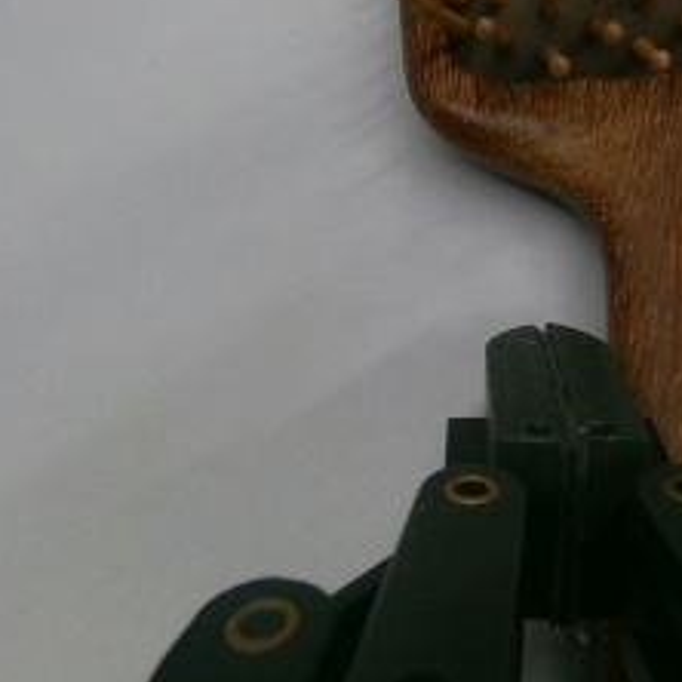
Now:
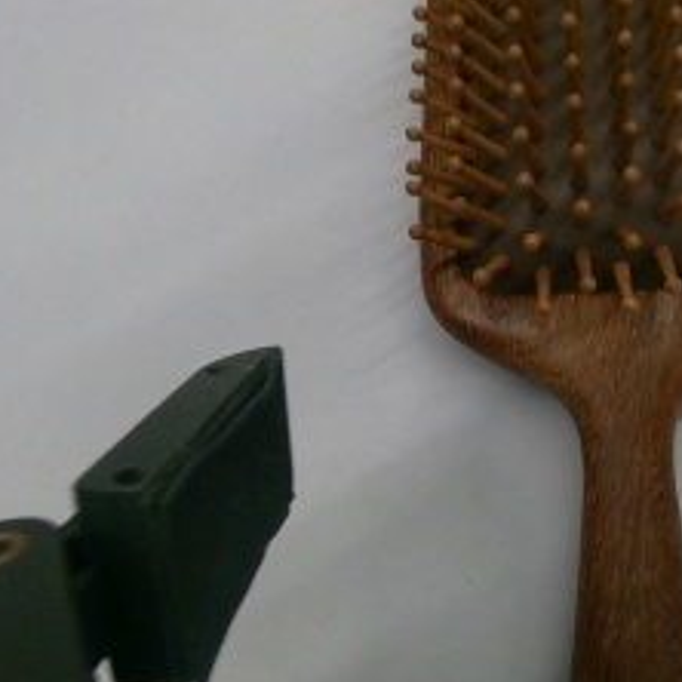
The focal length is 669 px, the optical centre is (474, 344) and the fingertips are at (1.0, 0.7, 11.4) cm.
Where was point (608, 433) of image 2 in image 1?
[635, 225]
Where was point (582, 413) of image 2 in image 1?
[602, 207]
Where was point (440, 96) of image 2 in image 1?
out of view
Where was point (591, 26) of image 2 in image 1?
out of view
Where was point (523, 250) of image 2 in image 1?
[529, 24]
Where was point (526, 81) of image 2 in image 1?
out of view
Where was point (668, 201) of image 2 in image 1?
out of view
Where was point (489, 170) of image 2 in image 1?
out of view
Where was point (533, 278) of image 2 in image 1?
[539, 58]
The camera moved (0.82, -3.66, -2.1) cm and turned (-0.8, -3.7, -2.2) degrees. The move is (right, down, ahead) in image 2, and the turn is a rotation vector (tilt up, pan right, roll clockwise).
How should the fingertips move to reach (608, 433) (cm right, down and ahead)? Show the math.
Same point in image 1: (635, 225)
Lens distortion: small
With the camera's turn undone = (635, 225) rotated by (0.8, 3.7, 2.2) degrees = (687, 220)
Parallax in y = 220 − 433 = -213 px
Pixels from centre = 220 − 344 = -124 px
Depth = (focal length × move down − pixels from centre × move ahead) ÷ parallax = (669 × (-3.66) − (-124) × (-2.1)) ÷ (-213) = (-2448.54 − 260.4) ÷ (-213) = -2708.94 ÷ (-213) = 12.7 cm
Right of the camera = (x − centre x) × depth ÷ focal length = (608 − 474) × 12.7 ÷ 669 = 2.5 cm
Down from the camera = (y − centre y) × depth ÷ focal length = (433 − 344) × 12.7 ÷ 669 = 1.7 cm
Offset = (right, down, depth) − fingertips = (2.5, 1.7, 12.7) − (1.0, 0.7, 11.4) = (1.5, 1.0, 1.3) cm
Between the fingers? maybe
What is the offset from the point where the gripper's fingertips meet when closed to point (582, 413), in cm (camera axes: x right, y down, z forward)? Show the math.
Same point in image 1: (602, 207)
Lens distortion: small
With the camera's turn undone = (602, 207) rotated by (0.8, 3.7, 2.2) degrees = (653, 201)
Parallax in y = 201 − 413 = -212 px
Pixels from centre = 201 − 344 = -143 px
Depth = (focal length × move down − pixels from centre × move ahead) ÷ parallax = (669 × (-3.66) − (-143) × (-2.1)) ÷ (-212) = (-2448.54 − 300.3) ÷ (-212) = -2748.84 ÷ (-212) = 13.0 cm
Right of the camera = (x − centre x) × depth ÷ focal length = (582 − 474) × 13.0 ÷ 669 = 2.1 cm
Down from the camera = (y − centre y) × depth ÷ focal length = (413 − 344) × 13.0 ÷ 669 = 1.3 cm
Offset = (right, down, depth) − fingertips = (2.1, 1.3, 13.0) − (1.0, 0.7, 11.4) = (1.1, 0.6, 1.6) cm
Between the fingers? maybe
